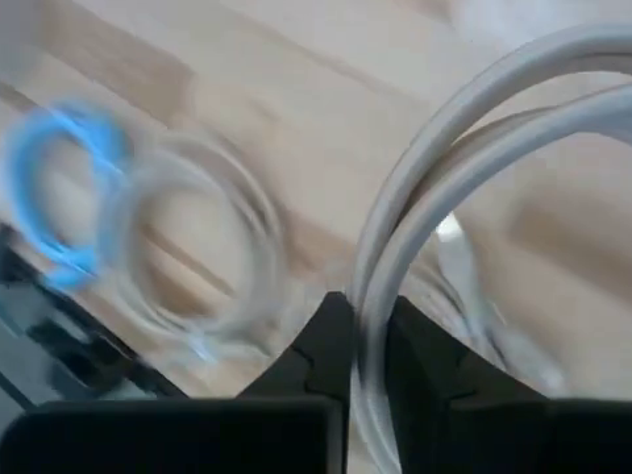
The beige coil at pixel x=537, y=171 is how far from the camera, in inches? Roughly 8.7 inches.
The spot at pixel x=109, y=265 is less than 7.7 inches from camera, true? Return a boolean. False
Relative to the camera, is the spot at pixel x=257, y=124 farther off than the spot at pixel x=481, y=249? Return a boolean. True
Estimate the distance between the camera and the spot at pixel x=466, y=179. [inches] Roughly 3.4 inches.
